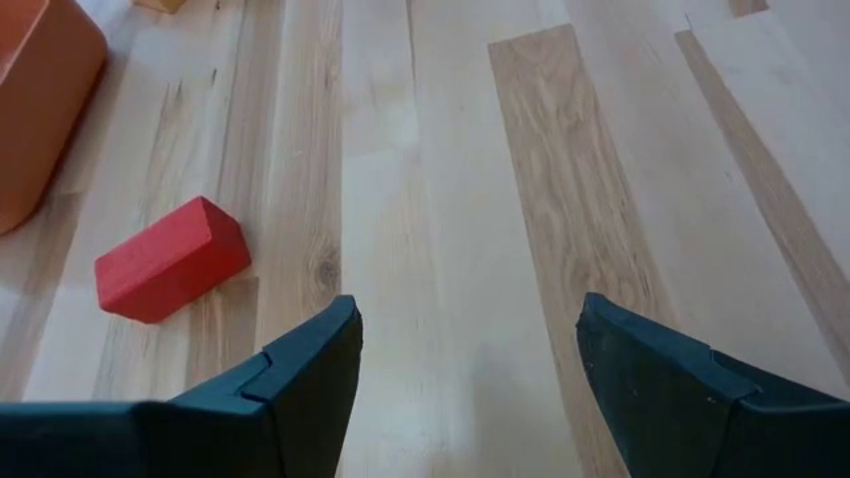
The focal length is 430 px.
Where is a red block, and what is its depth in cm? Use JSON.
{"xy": [183, 254], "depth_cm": 19.5}
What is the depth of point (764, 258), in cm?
16.3
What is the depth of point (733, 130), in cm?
18.7
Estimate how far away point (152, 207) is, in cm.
25.4
